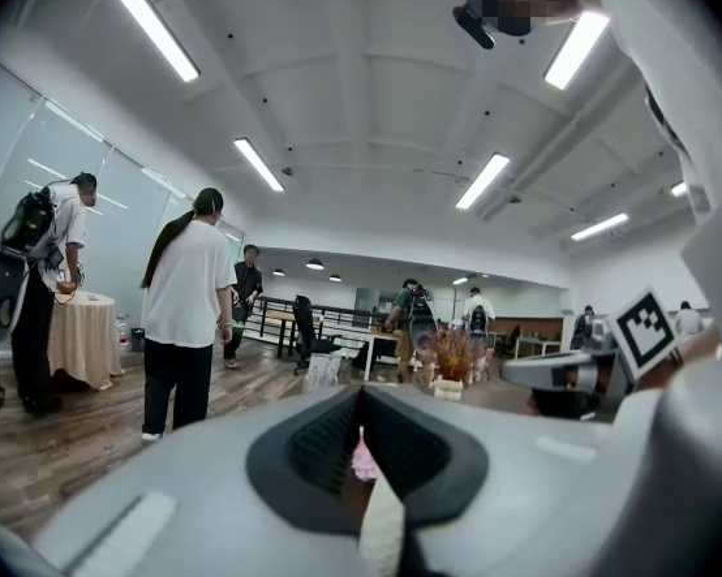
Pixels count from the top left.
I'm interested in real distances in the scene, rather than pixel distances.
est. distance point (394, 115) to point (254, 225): 3.53 m.
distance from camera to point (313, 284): 5.59 m.
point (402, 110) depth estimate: 2.09 m.
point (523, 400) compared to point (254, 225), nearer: Point (523, 400).
